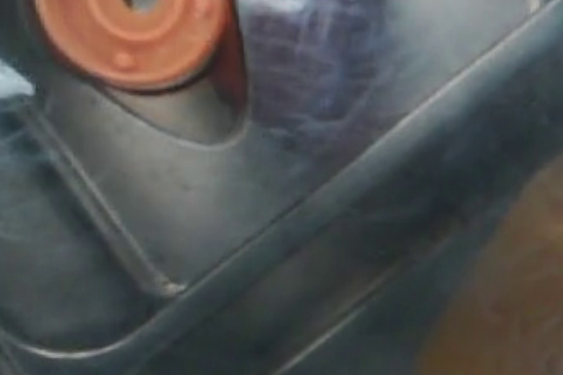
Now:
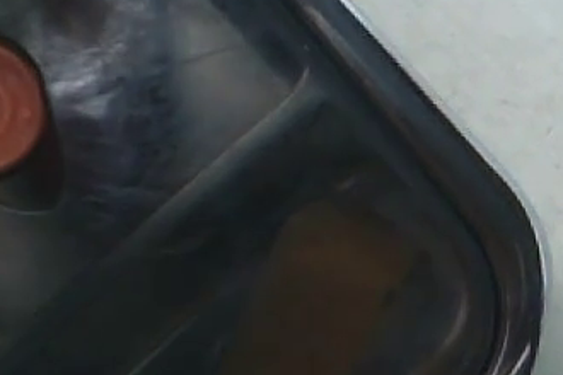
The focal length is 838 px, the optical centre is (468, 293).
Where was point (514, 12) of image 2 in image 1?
out of view
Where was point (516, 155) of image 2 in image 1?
out of view
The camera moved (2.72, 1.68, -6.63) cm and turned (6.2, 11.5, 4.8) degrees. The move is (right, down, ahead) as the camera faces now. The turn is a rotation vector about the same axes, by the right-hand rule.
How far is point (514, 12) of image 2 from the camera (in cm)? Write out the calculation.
Same point in image 1: out of view, so can't triangulate
Depth by eye ≈ 27.6 cm
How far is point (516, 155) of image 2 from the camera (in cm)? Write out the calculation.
Same point in image 1: out of view, so can't triangulate
Depth by eye ≈ 27.2 cm
